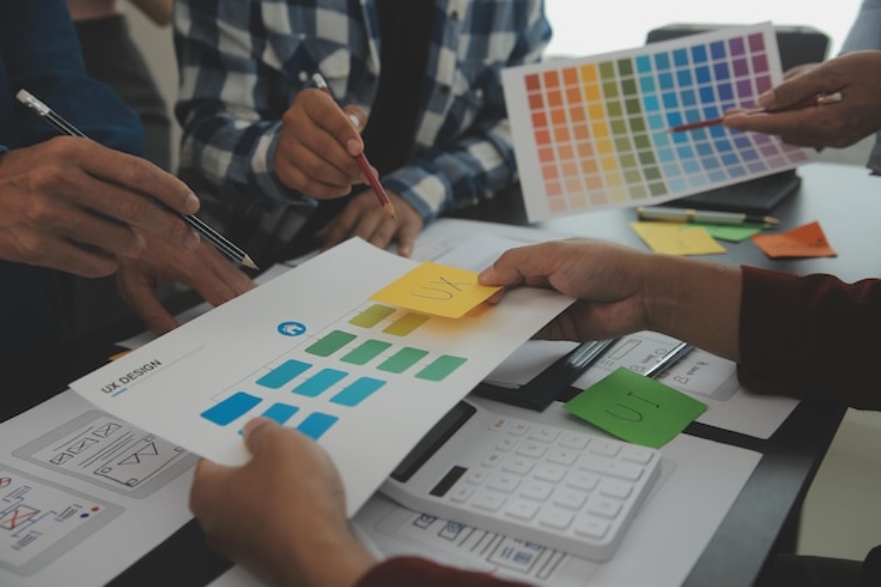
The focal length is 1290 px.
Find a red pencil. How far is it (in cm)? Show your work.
Pixel: (762, 110)
Edges: (667, 131), (840, 96)
Size in pixels = √((840 - 667)² + (131 - 96)²) = 177 px
Real size ≈ 15.8 cm
Distance = focal length × real size / size in pixels = 1290 × 15.8 / 177 = 115.2 cm
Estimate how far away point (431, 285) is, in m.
0.933
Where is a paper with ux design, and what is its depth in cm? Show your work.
Pixel: (320, 366)
Edges: (83, 396), (569, 303)
Size in pixels = √((569 - 83)² + (396 - 303)²) = 495 px
Real size ≈ 32.6 cm
Distance = focal length × real size / size in pixels = 1290 × 32.6 / 495 = 85.0 cm
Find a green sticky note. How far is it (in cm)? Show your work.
Pixel: (636, 408)
Edges: (569, 400), (700, 414)
Size in pixels = √((700 - 569)² + (414 - 400)²) = 132 px
Real size ≈ 8.9 cm
Distance = focal length × real size / size in pixels = 1290 × 8.9 / 132 = 87.0 cm
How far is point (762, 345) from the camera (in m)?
0.900
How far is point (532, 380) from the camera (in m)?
0.905
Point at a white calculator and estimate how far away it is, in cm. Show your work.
Pixel: (527, 480)
Edges: (403, 463), (645, 494)
Size in pixels = √((645 - 403)² + (494 - 463)²) = 244 px
Real size ≈ 14.9 cm
Distance = focal length × real size / size in pixels = 1290 × 14.9 / 244 = 78.8 cm
